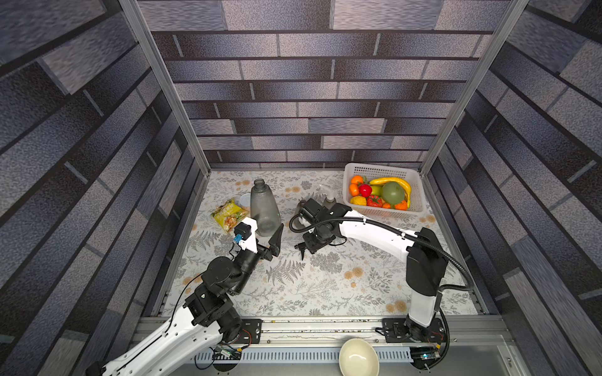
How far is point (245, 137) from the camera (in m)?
1.120
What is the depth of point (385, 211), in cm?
97.8
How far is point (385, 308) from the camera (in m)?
0.805
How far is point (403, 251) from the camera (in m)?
0.489
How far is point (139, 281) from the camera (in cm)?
77.0
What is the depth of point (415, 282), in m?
0.498
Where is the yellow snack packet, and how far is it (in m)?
(227, 215), 1.005 m
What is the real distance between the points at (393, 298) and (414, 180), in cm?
54.5
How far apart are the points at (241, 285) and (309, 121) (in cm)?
77.3
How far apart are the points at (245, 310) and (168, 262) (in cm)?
41.5
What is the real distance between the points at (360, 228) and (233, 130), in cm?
80.9
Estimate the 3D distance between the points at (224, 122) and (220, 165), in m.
0.292
